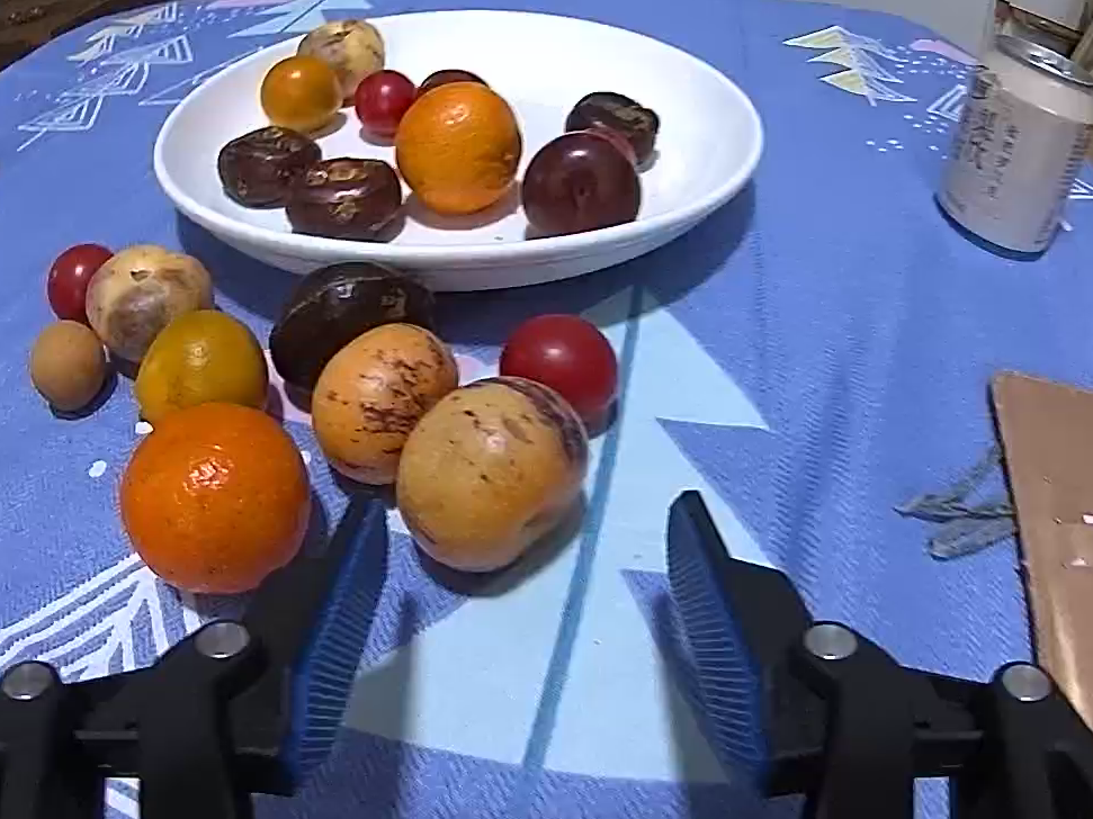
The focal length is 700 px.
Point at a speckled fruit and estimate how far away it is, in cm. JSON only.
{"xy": [498, 461], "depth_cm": 13.4}
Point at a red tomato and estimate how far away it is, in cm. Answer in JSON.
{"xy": [560, 350], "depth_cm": 17.7}
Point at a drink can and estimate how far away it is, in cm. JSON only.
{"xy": [1029, 111], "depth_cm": 22.3}
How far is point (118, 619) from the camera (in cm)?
13.9
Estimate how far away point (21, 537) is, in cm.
15.2
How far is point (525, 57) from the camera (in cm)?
36.3
